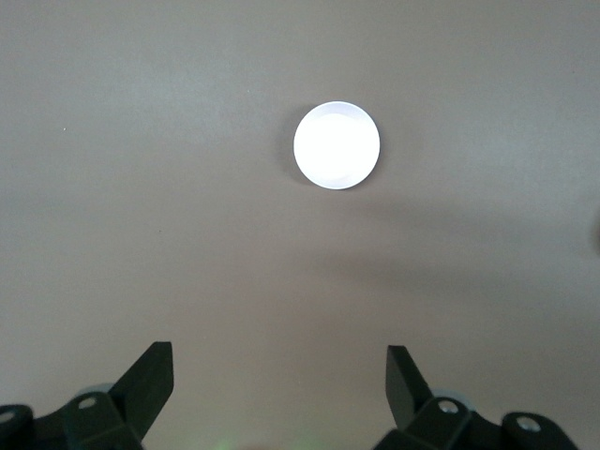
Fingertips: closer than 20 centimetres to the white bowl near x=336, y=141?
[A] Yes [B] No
B
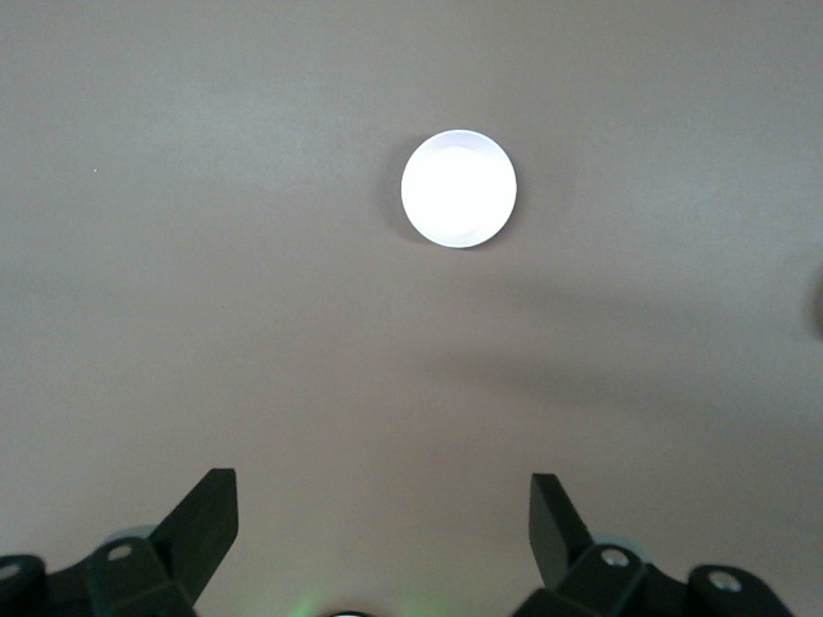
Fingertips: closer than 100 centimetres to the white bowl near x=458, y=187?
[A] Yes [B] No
A
